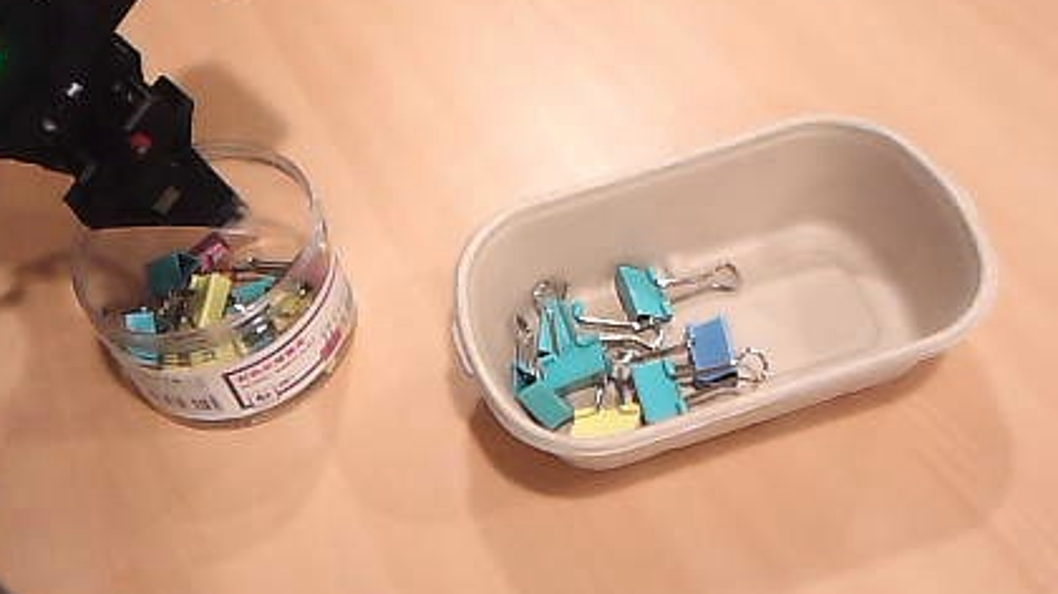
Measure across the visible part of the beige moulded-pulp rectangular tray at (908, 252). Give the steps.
True span ≈ 19.1 cm
Edge pixels: (466, 370), (970, 212)
Span in pixels = √((970 − 466)² + (370 − 212)²) = 528 px
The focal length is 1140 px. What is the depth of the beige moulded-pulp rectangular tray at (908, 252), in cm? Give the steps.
Distance = focal length × true span / span in pixels = 1140 × 19.1 / 528 = 41.2 cm
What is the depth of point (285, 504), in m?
0.439
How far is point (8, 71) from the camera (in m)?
0.394
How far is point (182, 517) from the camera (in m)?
0.442
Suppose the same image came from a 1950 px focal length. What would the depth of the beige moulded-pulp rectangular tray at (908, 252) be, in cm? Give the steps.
Distance = focal length × true span / span in pixels = 1950 × 19.1 / 528 = 70.5 cm
